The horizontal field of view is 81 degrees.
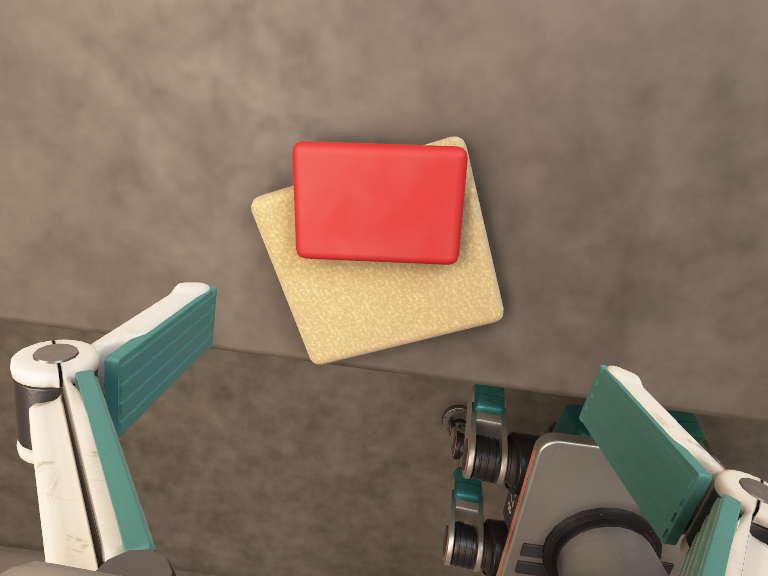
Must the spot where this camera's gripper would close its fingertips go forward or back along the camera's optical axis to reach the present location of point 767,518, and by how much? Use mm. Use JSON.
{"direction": "back", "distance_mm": 68}

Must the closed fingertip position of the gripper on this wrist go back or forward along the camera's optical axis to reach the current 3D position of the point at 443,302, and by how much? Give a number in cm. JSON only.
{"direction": "forward", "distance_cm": 20.8}

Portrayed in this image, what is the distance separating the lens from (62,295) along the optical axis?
0.418 meters

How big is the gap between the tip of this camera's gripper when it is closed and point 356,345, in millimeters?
231

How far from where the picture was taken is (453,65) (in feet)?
1.099

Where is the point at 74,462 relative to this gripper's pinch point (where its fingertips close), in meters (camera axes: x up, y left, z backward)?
(-0.008, 0.066, 0.086)

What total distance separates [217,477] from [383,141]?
146.1cm

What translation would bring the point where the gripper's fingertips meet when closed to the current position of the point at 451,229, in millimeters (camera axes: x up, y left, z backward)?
(69, -44, -169)

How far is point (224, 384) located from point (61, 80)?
1.128 metres

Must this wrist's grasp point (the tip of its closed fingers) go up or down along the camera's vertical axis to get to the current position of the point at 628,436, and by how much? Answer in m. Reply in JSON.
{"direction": "down", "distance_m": 0.022}

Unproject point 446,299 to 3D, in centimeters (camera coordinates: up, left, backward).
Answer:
(-1.0, -5.3, -37.8)

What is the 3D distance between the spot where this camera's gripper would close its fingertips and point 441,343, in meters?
0.250

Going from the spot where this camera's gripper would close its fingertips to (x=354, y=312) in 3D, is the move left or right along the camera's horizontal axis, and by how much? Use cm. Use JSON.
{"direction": "left", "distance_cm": 3.3}

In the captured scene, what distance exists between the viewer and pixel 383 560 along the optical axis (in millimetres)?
1575

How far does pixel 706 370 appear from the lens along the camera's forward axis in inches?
16.12

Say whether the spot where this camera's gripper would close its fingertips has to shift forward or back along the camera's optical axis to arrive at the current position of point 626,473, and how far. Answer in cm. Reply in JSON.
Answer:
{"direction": "back", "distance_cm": 3.1}

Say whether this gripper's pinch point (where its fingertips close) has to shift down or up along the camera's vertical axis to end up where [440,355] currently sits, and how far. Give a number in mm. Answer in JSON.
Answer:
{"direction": "down", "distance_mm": 38}

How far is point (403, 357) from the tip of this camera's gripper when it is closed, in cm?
25.5

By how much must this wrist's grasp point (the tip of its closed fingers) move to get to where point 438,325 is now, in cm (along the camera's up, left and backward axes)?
(-0.7, -3.9, -21.6)

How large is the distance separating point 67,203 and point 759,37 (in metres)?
0.555
